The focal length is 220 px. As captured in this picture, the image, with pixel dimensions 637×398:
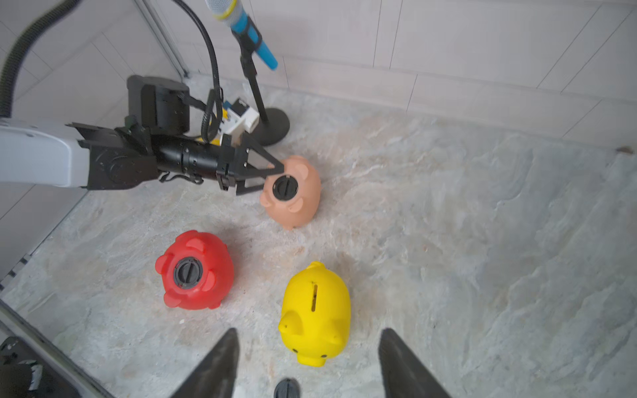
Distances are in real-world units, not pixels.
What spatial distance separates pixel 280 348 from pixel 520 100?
63.2 centimetres

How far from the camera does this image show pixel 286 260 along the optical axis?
1.370 ft

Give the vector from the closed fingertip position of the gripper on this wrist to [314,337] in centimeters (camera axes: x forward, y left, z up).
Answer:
(17.7, -0.7, -9.3)

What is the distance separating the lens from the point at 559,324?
1.071 ft

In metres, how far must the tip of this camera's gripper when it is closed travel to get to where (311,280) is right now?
0.21

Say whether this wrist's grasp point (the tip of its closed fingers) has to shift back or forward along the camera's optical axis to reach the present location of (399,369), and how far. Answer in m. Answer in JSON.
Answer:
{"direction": "back", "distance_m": 0.022}

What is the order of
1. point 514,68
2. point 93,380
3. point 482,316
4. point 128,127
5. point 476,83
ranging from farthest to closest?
point 476,83, point 514,68, point 93,380, point 482,316, point 128,127

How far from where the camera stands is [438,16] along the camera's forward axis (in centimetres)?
39.4

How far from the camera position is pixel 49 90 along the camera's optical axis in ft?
1.73

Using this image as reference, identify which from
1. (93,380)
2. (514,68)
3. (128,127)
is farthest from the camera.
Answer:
(514,68)

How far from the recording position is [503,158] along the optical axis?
0.46 metres

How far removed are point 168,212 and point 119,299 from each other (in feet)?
0.58

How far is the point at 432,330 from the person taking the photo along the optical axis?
0.34m

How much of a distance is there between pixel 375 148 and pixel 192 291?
43.9 centimetres

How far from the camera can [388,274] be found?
38.5 centimetres

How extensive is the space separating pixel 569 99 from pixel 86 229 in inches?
40.35

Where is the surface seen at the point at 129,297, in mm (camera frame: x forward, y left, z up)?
(426, 340, -153)

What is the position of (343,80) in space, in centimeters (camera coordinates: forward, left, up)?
(56.3, -8.8, 30.6)

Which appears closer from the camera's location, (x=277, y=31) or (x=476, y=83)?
(x=476, y=83)

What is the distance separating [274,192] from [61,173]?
0.842ft

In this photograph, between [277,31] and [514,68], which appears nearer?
[514,68]

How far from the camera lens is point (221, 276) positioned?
347mm

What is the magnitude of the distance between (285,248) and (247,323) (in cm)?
13.5

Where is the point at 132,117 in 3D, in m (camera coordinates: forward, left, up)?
(0.300, 0.236, 0.117)

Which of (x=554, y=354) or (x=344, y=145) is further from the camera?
(x=344, y=145)

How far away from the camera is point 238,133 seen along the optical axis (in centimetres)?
38.3

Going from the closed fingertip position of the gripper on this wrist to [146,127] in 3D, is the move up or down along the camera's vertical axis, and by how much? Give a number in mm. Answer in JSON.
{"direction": "up", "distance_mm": 157}
